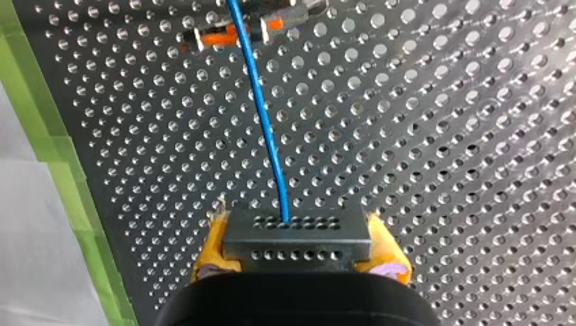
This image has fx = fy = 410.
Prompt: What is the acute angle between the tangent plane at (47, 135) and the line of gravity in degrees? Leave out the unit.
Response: 90

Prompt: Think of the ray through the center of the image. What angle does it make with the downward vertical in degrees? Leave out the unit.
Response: 29

